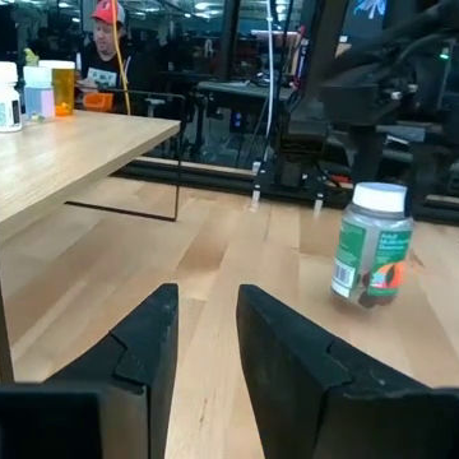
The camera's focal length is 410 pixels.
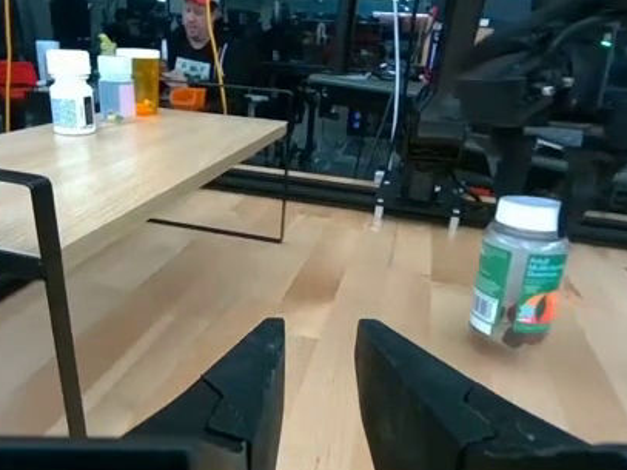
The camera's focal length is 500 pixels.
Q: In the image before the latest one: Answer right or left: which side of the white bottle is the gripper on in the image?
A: right
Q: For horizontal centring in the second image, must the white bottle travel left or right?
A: right
